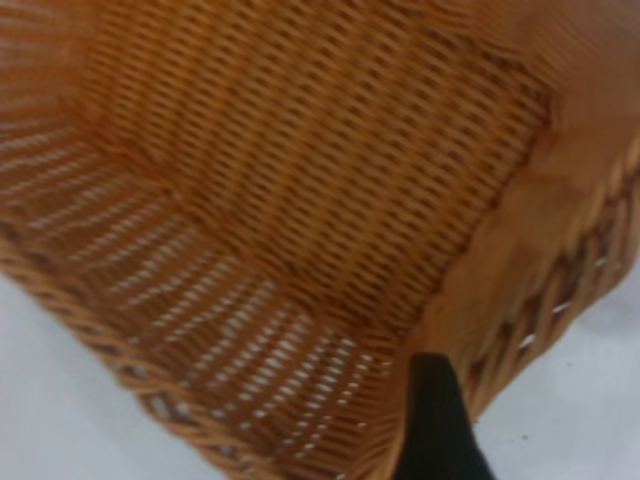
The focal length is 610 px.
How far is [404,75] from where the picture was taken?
0.25 meters

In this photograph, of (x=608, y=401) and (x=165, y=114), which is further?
(x=165, y=114)

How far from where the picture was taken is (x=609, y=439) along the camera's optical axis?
0.24 metres

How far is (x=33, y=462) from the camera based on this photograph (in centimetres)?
40.0

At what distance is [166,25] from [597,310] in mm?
228

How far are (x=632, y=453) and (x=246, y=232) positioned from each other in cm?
18.7

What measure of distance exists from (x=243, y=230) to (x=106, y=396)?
147 mm

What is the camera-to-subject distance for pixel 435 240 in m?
0.25

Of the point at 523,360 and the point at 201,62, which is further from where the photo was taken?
the point at 201,62

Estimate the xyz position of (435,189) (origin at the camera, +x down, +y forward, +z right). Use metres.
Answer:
(-0.023, 0.249, 0.049)

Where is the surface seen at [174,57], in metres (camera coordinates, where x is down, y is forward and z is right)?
(-0.090, 0.292, -0.067)

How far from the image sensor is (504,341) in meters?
0.16

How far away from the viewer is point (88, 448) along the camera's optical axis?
0.37 meters

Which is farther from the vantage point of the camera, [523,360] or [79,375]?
[79,375]

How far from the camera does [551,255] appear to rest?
15.9 centimetres

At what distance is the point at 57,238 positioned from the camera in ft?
0.87

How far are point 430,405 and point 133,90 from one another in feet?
0.84

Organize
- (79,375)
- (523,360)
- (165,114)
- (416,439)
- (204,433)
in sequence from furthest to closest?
(79,375), (165,114), (204,433), (523,360), (416,439)

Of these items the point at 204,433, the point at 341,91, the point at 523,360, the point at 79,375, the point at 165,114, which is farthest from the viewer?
the point at 79,375

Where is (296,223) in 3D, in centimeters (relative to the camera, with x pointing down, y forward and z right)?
(-1.0, 28.1, -0.8)

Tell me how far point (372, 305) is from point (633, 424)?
11.1 cm

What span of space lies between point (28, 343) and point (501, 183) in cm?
30.6

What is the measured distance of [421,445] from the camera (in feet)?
0.29
